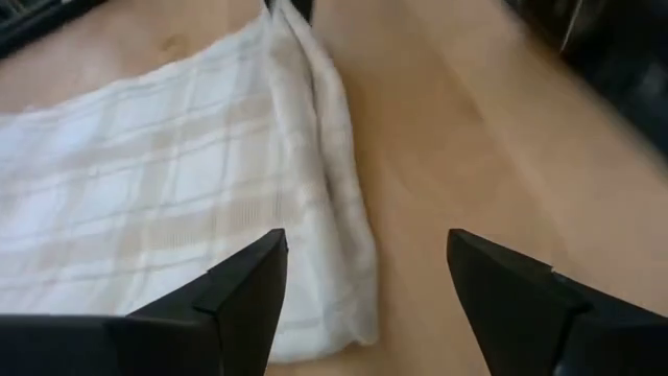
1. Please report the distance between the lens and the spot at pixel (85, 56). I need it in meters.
0.403 meters
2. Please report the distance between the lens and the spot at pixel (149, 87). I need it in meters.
0.284 meters
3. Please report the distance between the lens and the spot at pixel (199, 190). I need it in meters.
0.209 meters
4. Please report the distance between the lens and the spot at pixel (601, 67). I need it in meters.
0.148 meters
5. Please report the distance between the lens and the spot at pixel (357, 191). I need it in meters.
0.176 meters
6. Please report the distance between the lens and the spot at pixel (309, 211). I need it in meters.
0.166 meters
